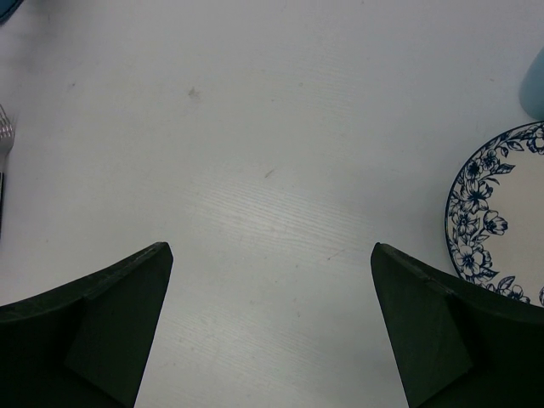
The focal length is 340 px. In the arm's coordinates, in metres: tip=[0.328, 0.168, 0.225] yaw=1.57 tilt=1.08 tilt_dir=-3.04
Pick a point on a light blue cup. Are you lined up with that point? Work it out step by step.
Light blue cup: at (535, 81)
Where the gripper would land if lowered straight down: (312, 264)
Error right in the image: about 0.223 m
Error up in the image: about 0.169 m
Image right, in the arm's axes = (cos(yaw), sin(yaw)) = (cos(1.57), sin(1.57)) = (0.001, 1.000)
Image up, in the arm's axes = (-sin(yaw), cos(yaw)) = (-1.000, 0.001)
Move = error right * image right + error up * image up = 0.223 * (0.001, 1.000) + 0.169 * (-1.000, 0.001) = (-0.169, 0.223) m
Goal = tip + move = (0.328, 0.168) + (-0.169, 0.223) = (0.159, 0.391) m
Distance to move = sqrt((-0.169)^2 + 0.223^2) = 0.280 m
Lined up (within 0.02 m)? 0.280 >= 0.02, so no
